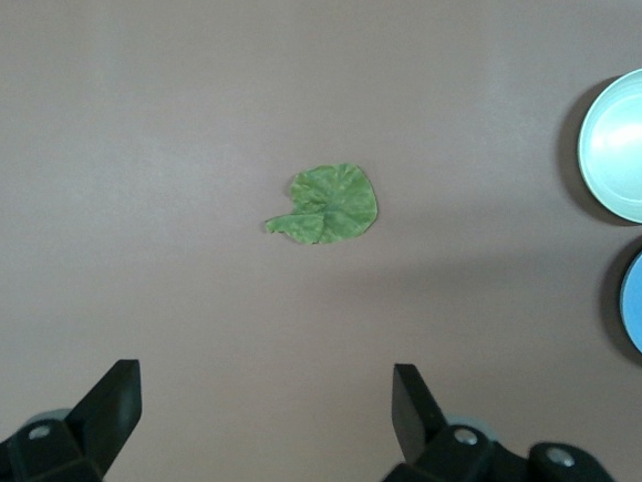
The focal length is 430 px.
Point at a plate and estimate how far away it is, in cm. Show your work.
Position in the image: (612, 139)
Edge pixels: (611, 83), (611, 211)
Span in pixels = 211 - 83 = 128 px
Actual span ≈ 16.0 cm
Distance from the camera = focal length × actual span / span in pixels = 430 × 16.0 / 128 = 53.8 cm
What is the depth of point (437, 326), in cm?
57.5
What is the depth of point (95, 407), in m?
0.12
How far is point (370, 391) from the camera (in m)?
0.58
